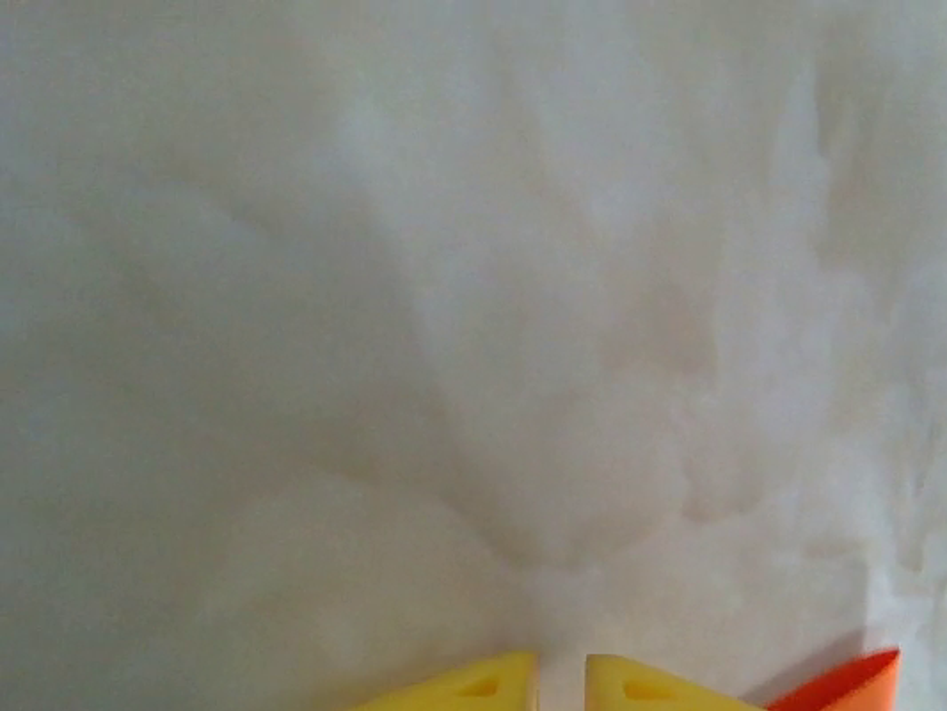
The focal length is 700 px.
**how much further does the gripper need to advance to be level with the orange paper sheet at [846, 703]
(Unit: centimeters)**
3.5 cm

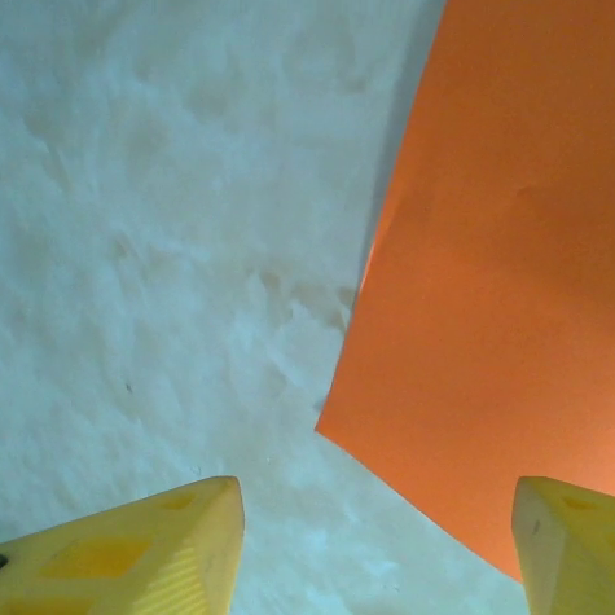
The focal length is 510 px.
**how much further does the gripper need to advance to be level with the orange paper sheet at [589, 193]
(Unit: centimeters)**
6.4 cm

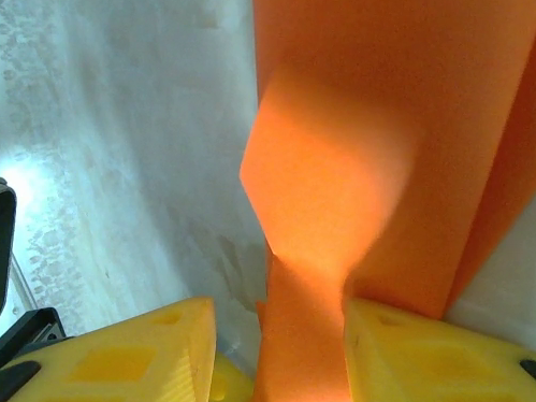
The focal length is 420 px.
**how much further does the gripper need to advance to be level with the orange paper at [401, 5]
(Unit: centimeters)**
0.7 cm

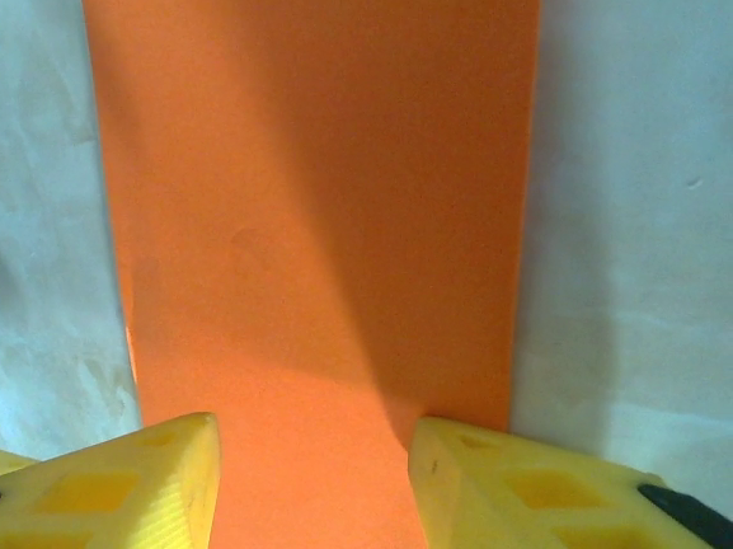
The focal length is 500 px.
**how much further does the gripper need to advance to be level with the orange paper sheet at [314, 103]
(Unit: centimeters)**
1.7 cm

